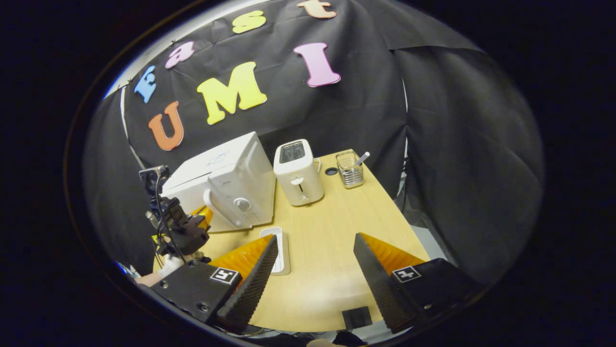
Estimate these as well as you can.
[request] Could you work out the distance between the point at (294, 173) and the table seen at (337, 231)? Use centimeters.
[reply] 21.8 cm
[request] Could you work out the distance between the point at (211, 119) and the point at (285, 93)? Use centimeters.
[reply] 42.9 cm
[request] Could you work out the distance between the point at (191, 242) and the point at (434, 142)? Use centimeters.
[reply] 94.6 cm
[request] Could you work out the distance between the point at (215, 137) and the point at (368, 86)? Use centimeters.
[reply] 87.0 cm
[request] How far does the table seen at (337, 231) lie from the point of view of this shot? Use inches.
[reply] 15.5 in
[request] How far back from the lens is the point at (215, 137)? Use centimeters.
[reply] 71.1 cm
